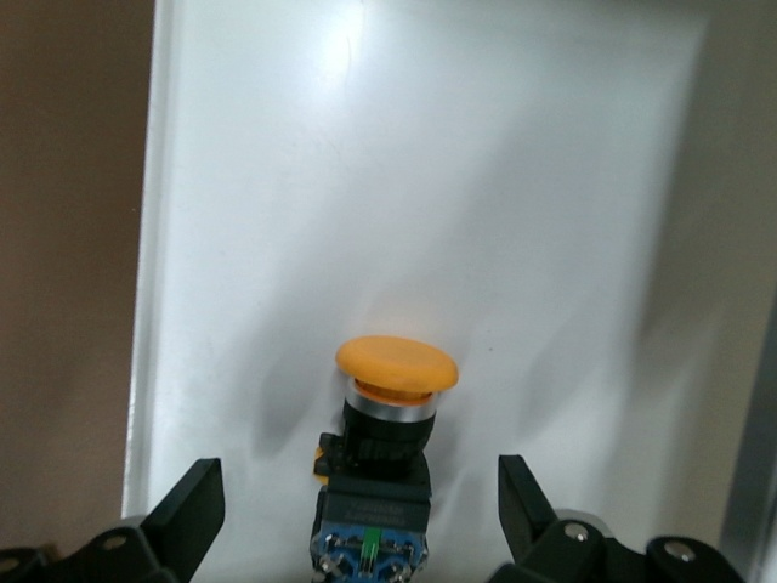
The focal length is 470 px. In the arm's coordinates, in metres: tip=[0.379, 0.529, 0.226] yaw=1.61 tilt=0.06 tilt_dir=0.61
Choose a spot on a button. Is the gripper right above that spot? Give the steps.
Button: pixel (385, 425)
Going straight down, the gripper lands at: (362, 414)
Error right in the image ≈ 0.010 m
Error up in the image ≈ -0.005 m
Image right, in the arm's axes = (cos(yaw), sin(yaw)) = (cos(1.61), sin(1.61)) = (-0.039, 0.999)
Image up, in the arm's axes = (-sin(yaw), cos(yaw)) = (-0.999, -0.039)
Move = error right × image right + error up × image up = 0.010 × (-0.039, 0.999) + (-0.005) × (-0.999, -0.039) = (0.005, 0.010) m
New position = tip + move = (0.379, 0.529) + (0.005, 0.010) = (0.384, 0.539) m
Length of the move = √(0.005² + 0.010²) = 0.011 m
Lined up (within 0.02 m)? 0.011 < 0.02, so yes
